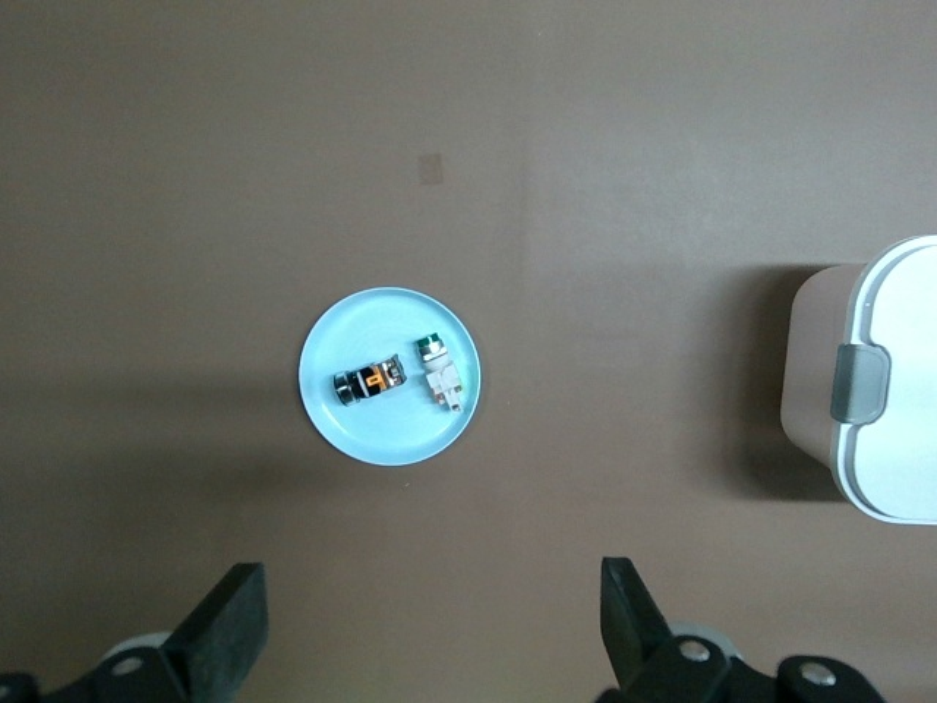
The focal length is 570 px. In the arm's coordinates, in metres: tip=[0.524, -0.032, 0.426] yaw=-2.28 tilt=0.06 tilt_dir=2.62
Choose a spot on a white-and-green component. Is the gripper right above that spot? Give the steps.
White-and-green component: pixel (439, 384)
Going straight down, the gripper lands at: (458, 357)
Gap right in the image: about -0.019 m
Gap up in the image: about -0.023 m
Image right, in the arm's axes = (cos(yaw), sin(yaw)) = (cos(-2.28), sin(-2.28)) = (-0.651, -0.759)
Image up, in the arm's axes = (-sin(yaw), cos(yaw)) = (0.759, -0.651)
Move = gap right * image right + gap up * image up = -0.019 * (-0.651, -0.759) + (-0.023) * (0.759, -0.651) = (-0.005, 0.029) m
Goal = tip + move = (0.524, -0.032) + (-0.005, 0.029) = (0.519, -0.003) m
Distance to move = sqrt((-0.005)^2 + 0.029^2) = 0.029 m
Lined up (within 0.02 m)? 0.029 >= 0.02, so no
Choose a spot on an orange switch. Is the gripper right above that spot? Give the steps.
Orange switch: pixel (368, 381)
Going straight down, the gripper lands at: (458, 357)
Gap right in the image: about -0.089 m
Gap up in the image: about -0.019 m
Image right, in the arm's axes = (cos(yaw), sin(yaw)) = (cos(-2.28), sin(-2.28)) = (-0.651, -0.759)
Image up, in the arm's axes = (-sin(yaw), cos(yaw)) = (0.759, -0.651)
Move = gap right * image right + gap up * image up = -0.089 * (-0.651, -0.759) + (-0.019) * (0.759, -0.651) = (0.044, 0.080) m
Goal = tip + move = (0.524, -0.032) + (0.044, 0.080) = (0.568, 0.048) m
Distance to move = sqrt(0.044^2 + 0.080^2) = 0.091 m
Lined up (within 0.02 m)? 0.091 >= 0.02, so no
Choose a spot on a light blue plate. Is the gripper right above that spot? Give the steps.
Light blue plate: pixel (384, 434)
Going straight down, the gripper lands at: (458, 357)
Gap right in the image: about -0.081 m
Gap up in the image: about -0.081 m
Image right, in the arm's axes = (cos(yaw), sin(yaw)) = (cos(-2.28), sin(-2.28)) = (-0.651, -0.759)
Image up, in the arm's axes = (-sin(yaw), cos(yaw)) = (0.759, -0.651)
Move = gap right * image right + gap up * image up = -0.081 * (-0.651, -0.759) + (-0.081) * (0.759, -0.651) = (-0.009, 0.114) m
Goal = tip + move = (0.524, -0.032) + (-0.009, 0.114) = (0.515, 0.082) m
Distance to move = sqrt((-0.009)^2 + 0.114^2) = 0.114 m
Lined up (within 0.02 m)? 0.114 >= 0.02, so no
